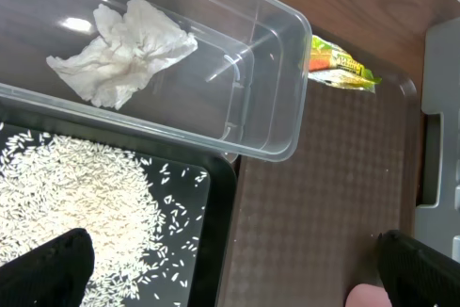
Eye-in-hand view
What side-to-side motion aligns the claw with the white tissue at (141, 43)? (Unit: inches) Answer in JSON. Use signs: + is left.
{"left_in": 3}
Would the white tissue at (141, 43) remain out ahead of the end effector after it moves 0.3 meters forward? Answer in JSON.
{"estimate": false}
